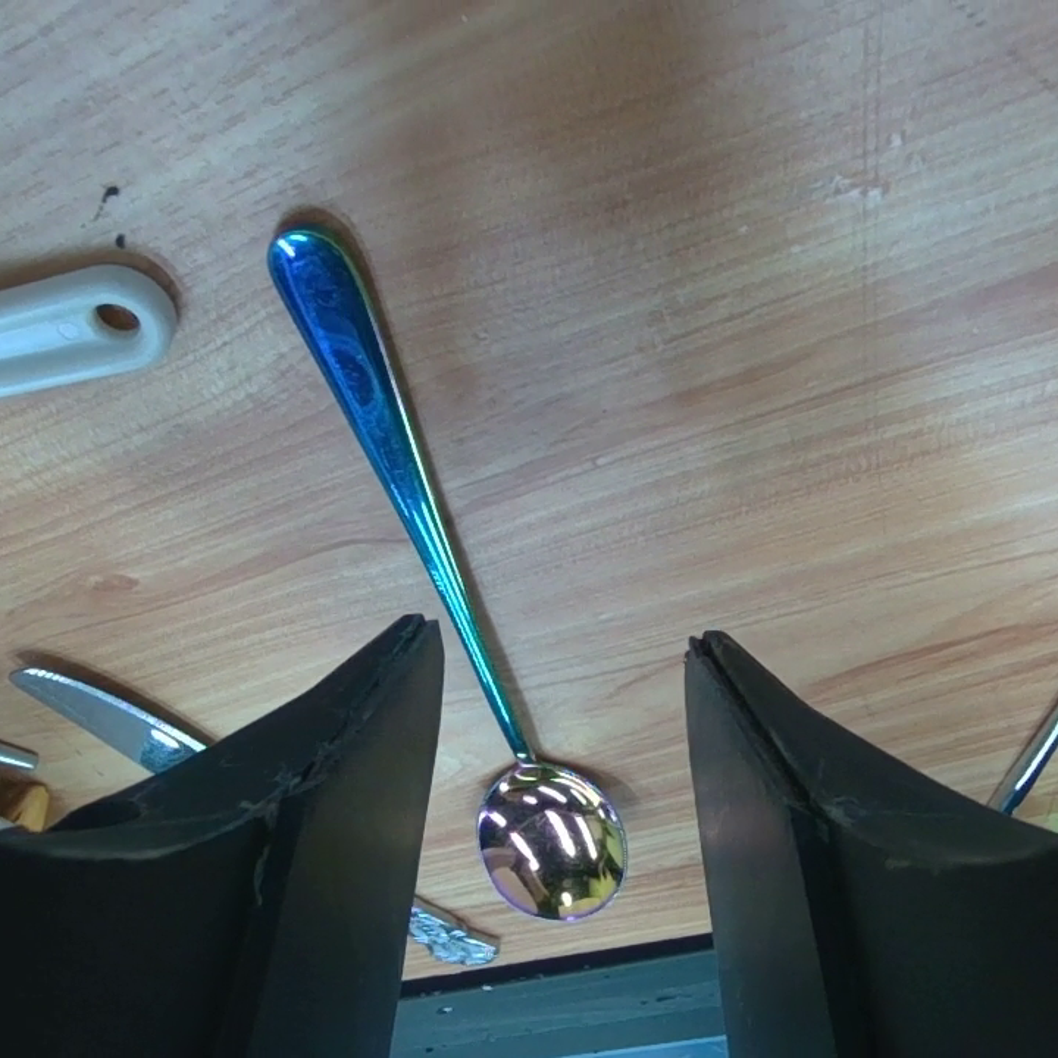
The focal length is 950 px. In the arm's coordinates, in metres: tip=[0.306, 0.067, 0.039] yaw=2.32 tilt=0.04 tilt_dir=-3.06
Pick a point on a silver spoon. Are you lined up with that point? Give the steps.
Silver spoon: at (550, 832)
Going straight down, the gripper lands at: (560, 510)
Offset right in the picture ≈ -0.005 m
Offset up in the picture ≈ -0.118 m
Picture right, in the arm's axes = (cos(yaw), sin(yaw)) = (cos(2.32), sin(2.32)) = (-0.681, 0.732)
Picture up, in the arm's axes = (-sin(yaw), cos(yaw)) = (-0.732, -0.681)
Move = offset right × picture right + offset up × picture up = -0.005 × (-0.681, 0.732) + (-0.118) × (-0.732, -0.681) = (0.090, 0.077) m
Target = tip + move = (0.306, 0.067) + (0.090, 0.077) = (0.396, 0.144) m
Distance to move = √(0.090² + 0.077²) = 0.118 m
Lined up (within 0.02 m)? 0.118 ≥ 0.02, so no
